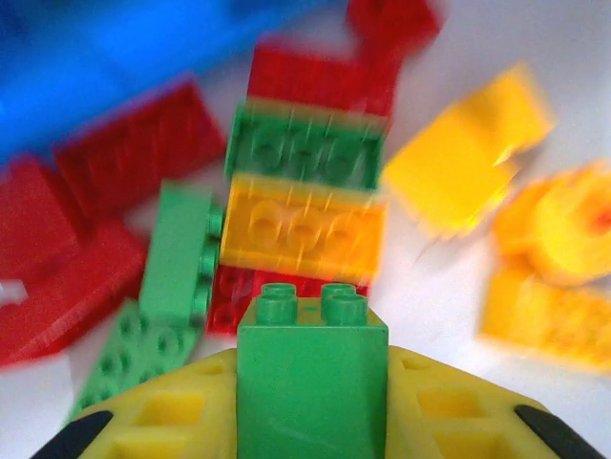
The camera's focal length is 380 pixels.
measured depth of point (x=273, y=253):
15.2 centimetres.
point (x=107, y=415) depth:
6.2 centimetres.
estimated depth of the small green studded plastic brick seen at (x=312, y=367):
7.5 centimetres.
